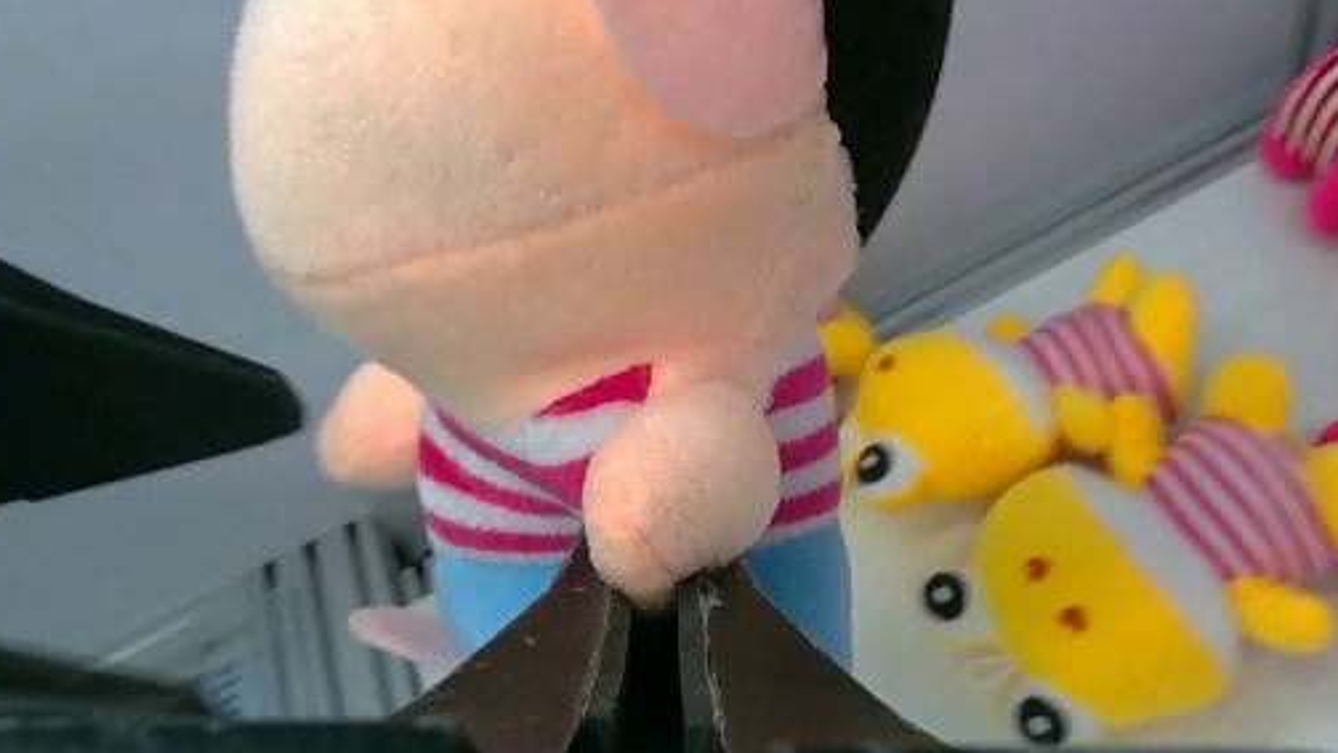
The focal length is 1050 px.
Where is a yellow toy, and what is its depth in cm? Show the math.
Location: (958, 416)
Edge pixels: (852, 409), (1194, 355)
Size in pixels = sqrt((1194 - 852)**2 + (409 - 355)**2) = 346 px
True size ~ 16.9 cm
Depth = focal length * true size / size in pixels = 1050 * 16.9 / 346 = 51.3 cm
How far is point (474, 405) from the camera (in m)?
0.129
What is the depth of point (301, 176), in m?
0.109
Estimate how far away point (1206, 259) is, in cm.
62.2
